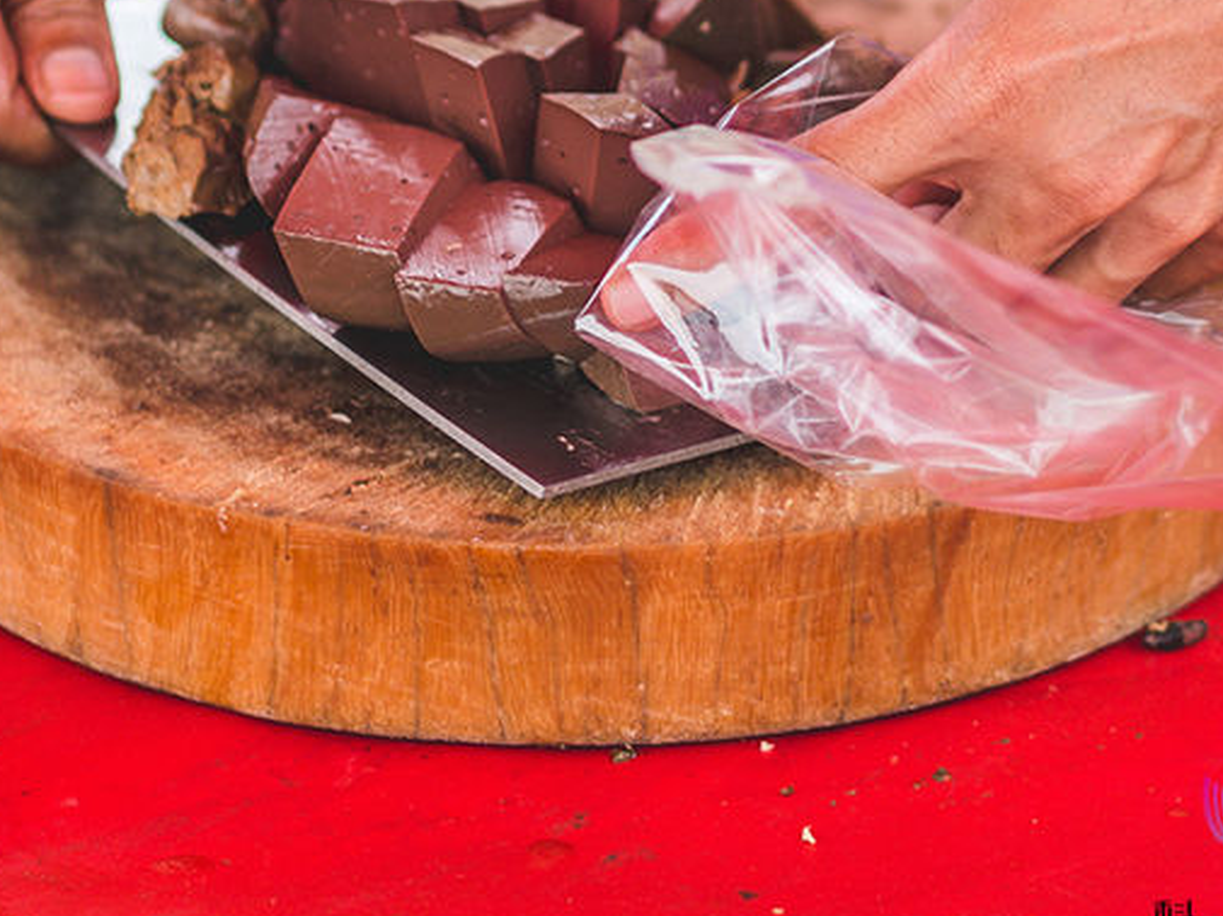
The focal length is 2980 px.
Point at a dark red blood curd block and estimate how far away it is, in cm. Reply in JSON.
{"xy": [366, 214], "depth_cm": 68.5}
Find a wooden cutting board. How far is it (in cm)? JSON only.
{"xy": [371, 517], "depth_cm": 66.1}
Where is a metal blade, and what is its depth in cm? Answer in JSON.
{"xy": [439, 391], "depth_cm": 67.9}
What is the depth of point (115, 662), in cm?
69.0
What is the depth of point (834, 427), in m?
0.659
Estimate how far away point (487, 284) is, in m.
0.670
